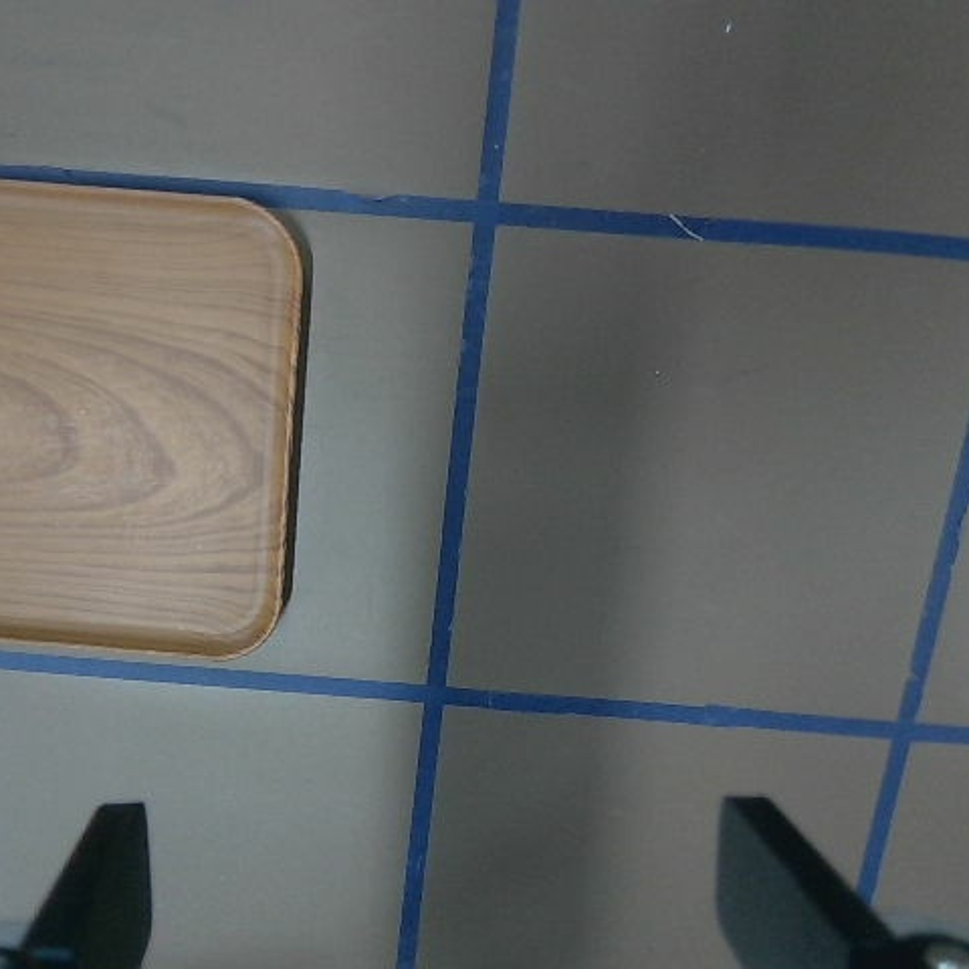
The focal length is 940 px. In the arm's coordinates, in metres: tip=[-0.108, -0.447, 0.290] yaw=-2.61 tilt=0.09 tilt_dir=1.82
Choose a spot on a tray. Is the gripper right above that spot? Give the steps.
Tray: at (1, 402)
Going straight down, the gripper lands at: (398, 484)
Gap right in the picture ~ -0.192 m
Gap up in the picture ~ 0.044 m
Picture right, in the arm's axes = (cos(yaw), sin(yaw)) = (cos(-2.61), sin(-2.61)) = (-0.862, -0.507)
Picture up, in the arm's axes = (-sin(yaw), cos(yaw)) = (0.507, -0.862)
Move = gap right * picture right + gap up * picture up = -0.192 * (-0.862, -0.507) + 0.044 * (0.507, -0.862) = (0.188, 0.059) m
New position = tip + move = (-0.108, -0.447) + (0.188, 0.059) = (0.080, -0.388) m
Length of the move = sqrt(0.188**2 + 0.059**2) = 0.197 m
Lined up (within 0.02 m)? 0.197 >= 0.02, so no
